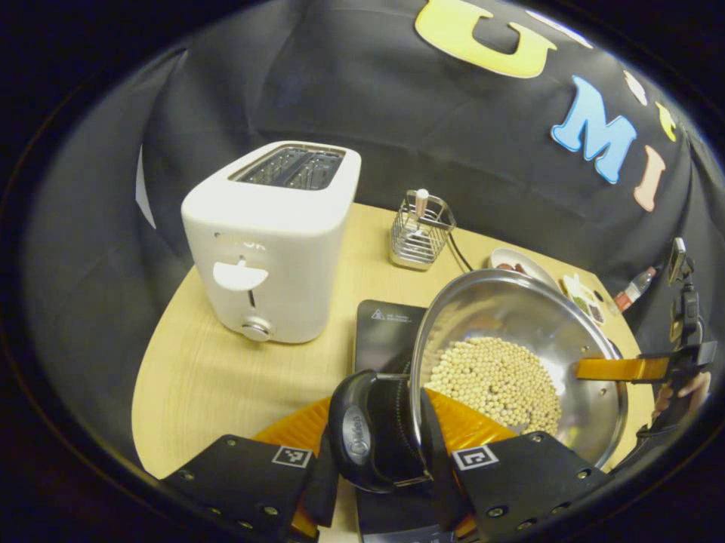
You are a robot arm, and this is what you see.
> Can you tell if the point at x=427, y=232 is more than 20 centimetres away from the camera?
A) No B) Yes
B
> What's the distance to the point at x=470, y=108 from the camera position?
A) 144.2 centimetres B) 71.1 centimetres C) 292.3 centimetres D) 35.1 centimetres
D
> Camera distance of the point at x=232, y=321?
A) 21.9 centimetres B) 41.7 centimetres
A
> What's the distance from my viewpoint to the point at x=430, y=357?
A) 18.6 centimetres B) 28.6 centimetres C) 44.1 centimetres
A
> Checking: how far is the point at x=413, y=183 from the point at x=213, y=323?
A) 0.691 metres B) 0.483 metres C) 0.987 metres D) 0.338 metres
B
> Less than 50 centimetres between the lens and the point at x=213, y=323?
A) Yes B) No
A
